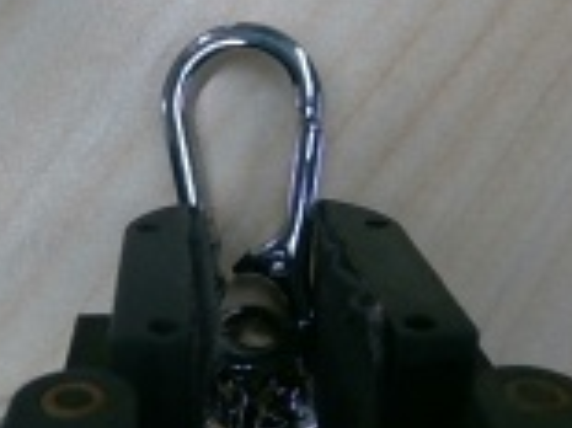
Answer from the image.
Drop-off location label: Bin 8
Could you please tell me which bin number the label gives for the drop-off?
The label gives bin 8 for the drop-off.
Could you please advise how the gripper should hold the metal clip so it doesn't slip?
Keep a firm, even grip on its lower end with both jaws, since the smooth metal could slip.
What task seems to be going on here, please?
The gripper seems to be picking up or holding a shiny metal clip at a wooden surface.
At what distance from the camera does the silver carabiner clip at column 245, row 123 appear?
Approx. 10.5 cm.
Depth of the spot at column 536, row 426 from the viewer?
Approx. 6.6 cm.
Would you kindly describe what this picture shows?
A shiny silver carabiner-style clip sits between two black gripper jaws, with a pale wood-grain surface behind it.
